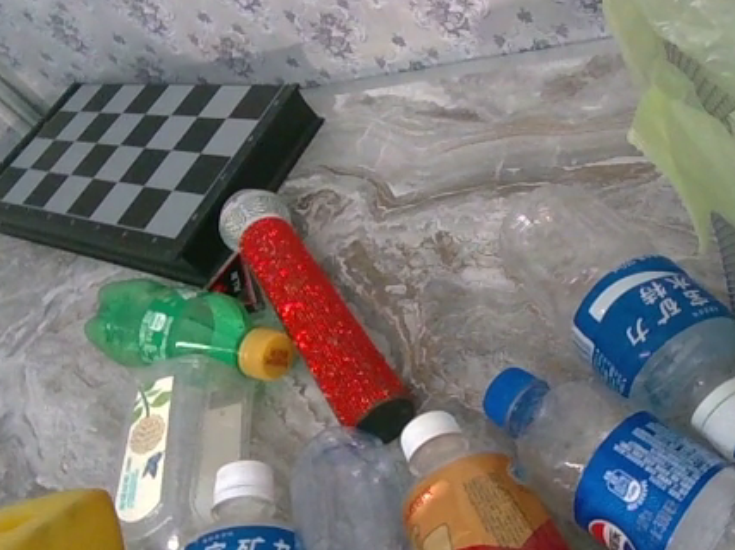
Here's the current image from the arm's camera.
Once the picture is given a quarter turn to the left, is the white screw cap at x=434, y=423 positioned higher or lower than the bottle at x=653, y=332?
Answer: lower
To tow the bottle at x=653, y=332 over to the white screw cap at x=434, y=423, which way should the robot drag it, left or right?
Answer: left
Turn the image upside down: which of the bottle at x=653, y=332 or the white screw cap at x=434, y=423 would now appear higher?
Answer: the white screw cap
